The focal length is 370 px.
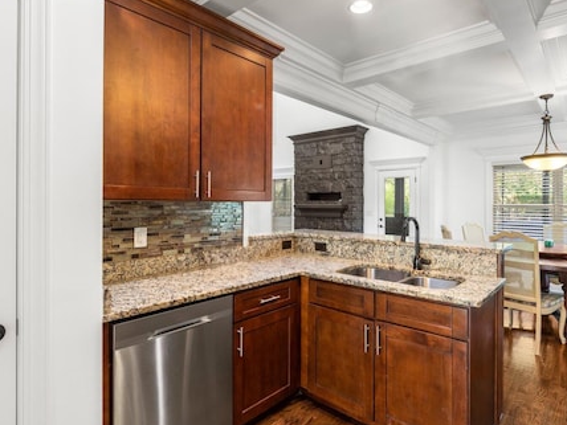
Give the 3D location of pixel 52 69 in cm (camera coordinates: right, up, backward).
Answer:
(-83, 52, -137)

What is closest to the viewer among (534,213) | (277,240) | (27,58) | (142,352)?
(27,58)

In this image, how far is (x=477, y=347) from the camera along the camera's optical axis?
5.89ft

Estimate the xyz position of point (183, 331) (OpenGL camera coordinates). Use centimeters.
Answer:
(-47, -57, -180)

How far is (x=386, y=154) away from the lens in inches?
245

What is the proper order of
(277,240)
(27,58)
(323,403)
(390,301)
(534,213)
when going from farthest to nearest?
(534,213), (277,240), (323,403), (390,301), (27,58)

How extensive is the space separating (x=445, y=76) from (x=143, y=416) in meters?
4.05

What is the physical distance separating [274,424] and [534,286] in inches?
101

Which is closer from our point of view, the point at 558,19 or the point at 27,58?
the point at 27,58

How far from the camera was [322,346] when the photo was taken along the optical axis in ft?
7.64

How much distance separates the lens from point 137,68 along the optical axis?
1828 millimetres

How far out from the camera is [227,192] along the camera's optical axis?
7.35ft

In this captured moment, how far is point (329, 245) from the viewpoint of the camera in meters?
3.07

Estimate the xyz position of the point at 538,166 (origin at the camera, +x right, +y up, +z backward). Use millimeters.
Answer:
(2943, 535, -4093)

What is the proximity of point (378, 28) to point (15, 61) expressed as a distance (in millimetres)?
2477

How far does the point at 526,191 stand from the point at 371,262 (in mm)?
4352

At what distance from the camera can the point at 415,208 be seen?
6009 mm

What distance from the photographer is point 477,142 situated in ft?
19.9

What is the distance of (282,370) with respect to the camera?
2336 mm

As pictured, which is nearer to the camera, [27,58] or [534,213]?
[27,58]

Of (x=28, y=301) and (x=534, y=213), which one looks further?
(x=534, y=213)

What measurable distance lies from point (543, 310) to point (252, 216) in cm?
528

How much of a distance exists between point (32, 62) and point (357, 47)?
2618 millimetres
